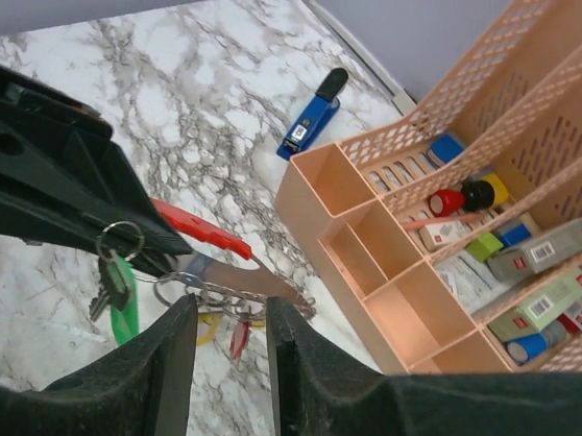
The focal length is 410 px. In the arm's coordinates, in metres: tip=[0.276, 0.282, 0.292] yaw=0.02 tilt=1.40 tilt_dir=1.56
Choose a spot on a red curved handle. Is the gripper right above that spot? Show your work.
Red curved handle: pixel (187, 223)
Spot straight below the gripper: (186, 414)
Error right in the picture: about -0.016 m
Error up in the picture: about 0.077 m
Picture right, in the arm's axes = (cos(yaw), sin(yaw)) = (cos(0.02), sin(0.02)) = (1.000, 0.020)
Picture up, in the arm's axes = (-sin(yaw), cos(yaw)) = (-0.020, 1.000)
Move = error right * picture right + error up * picture up = -0.016 * (1.000, 0.020) + 0.077 * (-0.020, 1.000) = (-0.018, 0.077) m
Goal = tip + move = (0.276, 0.282) + (-0.018, 0.077) = (0.258, 0.359) m
Distance to move = sqrt((-0.018)^2 + 0.077^2) = 0.079 m
Lined up (within 0.02 m)? 0.079 >= 0.02, so no
